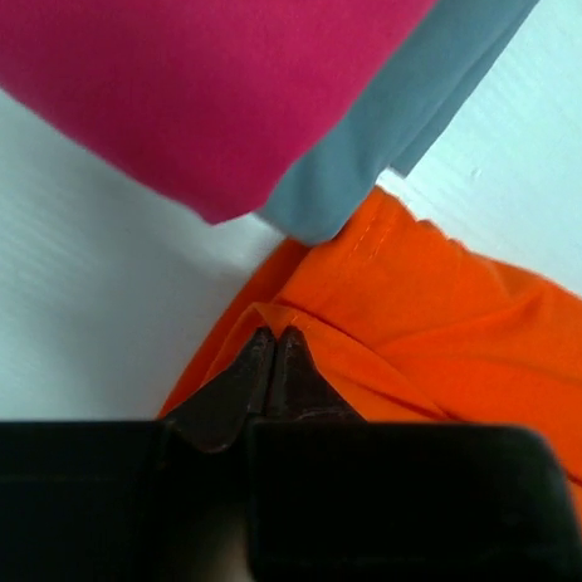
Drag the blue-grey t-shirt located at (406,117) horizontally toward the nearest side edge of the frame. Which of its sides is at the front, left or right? right
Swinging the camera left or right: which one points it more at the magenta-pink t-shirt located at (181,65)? left
